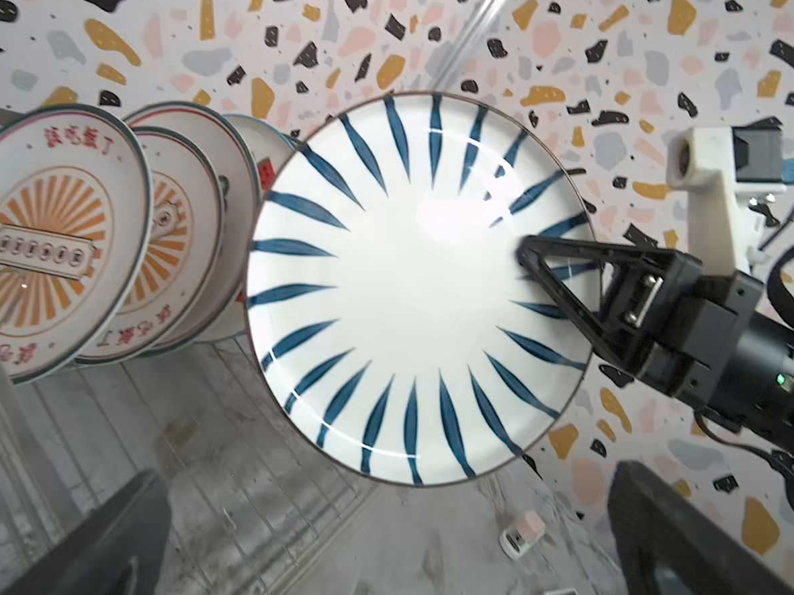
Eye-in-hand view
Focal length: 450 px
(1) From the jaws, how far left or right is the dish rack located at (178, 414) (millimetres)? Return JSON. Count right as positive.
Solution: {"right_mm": -173}
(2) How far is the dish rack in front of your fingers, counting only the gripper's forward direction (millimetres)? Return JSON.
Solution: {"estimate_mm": 219}
